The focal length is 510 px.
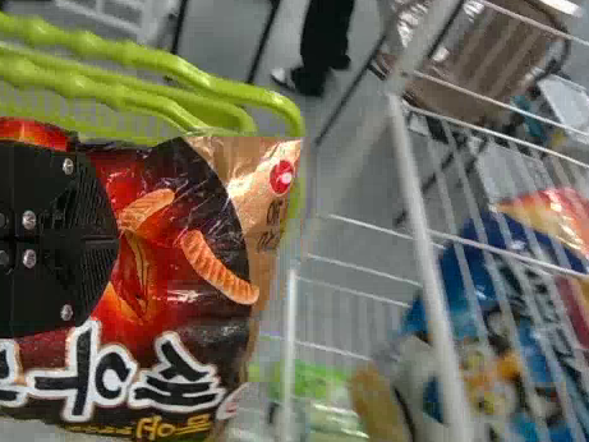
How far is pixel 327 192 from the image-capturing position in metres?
0.569

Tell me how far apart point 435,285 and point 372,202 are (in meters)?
1.677

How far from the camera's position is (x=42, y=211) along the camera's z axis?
0.133m

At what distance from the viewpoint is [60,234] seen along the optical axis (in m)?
0.141

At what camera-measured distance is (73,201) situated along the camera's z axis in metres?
0.147

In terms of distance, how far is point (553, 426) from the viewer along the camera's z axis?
37.8 centimetres

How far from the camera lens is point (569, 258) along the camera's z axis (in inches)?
16.48

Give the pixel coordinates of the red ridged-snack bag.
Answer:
(184, 239)

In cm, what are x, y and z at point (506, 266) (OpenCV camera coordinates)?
(18.7, 4.0, 44.5)

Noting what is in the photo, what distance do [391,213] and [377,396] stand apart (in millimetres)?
1473

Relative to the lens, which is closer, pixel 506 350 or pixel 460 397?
pixel 460 397

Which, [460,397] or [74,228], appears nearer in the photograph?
[74,228]

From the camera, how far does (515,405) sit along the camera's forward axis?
40.2 cm

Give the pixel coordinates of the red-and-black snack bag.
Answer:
(166, 303)

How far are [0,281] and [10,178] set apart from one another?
0.025 metres

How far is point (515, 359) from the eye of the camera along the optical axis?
41.7 cm

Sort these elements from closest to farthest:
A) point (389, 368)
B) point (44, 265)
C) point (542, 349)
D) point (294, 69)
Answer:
1. point (44, 265)
2. point (542, 349)
3. point (389, 368)
4. point (294, 69)

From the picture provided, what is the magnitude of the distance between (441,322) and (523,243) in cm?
19.1

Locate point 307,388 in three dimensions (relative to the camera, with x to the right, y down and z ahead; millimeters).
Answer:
(20, 263, 777)
